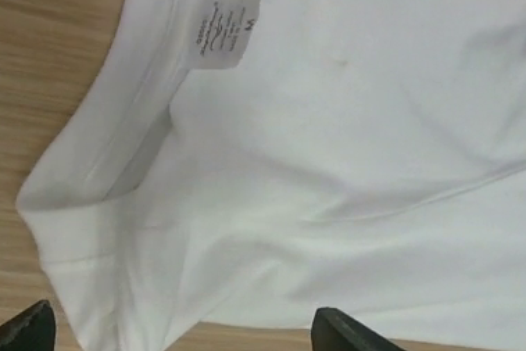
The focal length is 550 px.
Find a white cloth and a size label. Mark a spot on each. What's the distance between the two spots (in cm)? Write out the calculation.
White cloth: at (390, 165), depth ≈ 24.6 cm
Size label: at (228, 15), depth ≈ 20.8 cm
Gap across the image ≈ 9.1 cm
Depth gap = 24.6 − 20.8 = 3.8 cm
Total distance = √(gap across the image² + depth gap²) = √(9.1² + 3.8²) = 9.9 cm
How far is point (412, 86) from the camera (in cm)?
23.4
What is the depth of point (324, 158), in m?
0.239
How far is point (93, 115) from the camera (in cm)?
21.2
